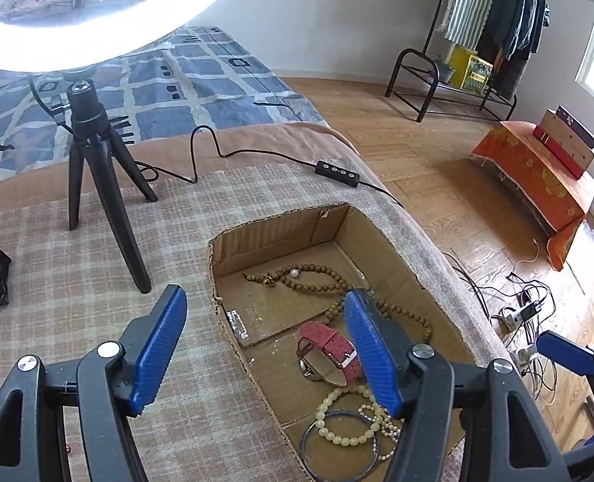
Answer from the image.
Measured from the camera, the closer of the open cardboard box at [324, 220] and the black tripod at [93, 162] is the black tripod.
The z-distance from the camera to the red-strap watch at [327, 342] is 217 mm.
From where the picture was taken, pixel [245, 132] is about 474 mm away.
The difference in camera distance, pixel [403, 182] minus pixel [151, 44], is 935 mm.
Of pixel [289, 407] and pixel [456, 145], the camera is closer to pixel [289, 407].
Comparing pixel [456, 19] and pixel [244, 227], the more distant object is pixel [456, 19].
